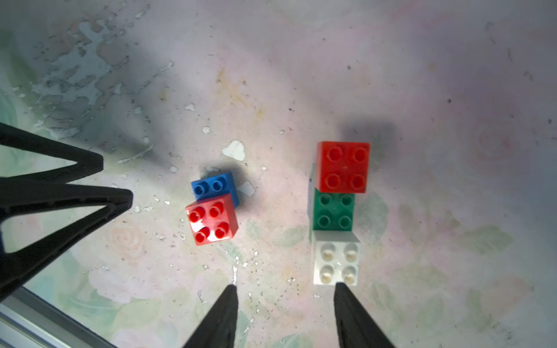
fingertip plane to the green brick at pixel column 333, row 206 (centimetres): 6.3
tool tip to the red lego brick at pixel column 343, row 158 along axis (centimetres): 5.7
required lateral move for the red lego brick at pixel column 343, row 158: right
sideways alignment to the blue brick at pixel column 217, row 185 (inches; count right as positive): -2.2
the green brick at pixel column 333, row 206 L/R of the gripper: right
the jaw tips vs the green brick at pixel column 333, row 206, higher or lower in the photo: lower
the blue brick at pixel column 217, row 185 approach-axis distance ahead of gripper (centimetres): 8.7
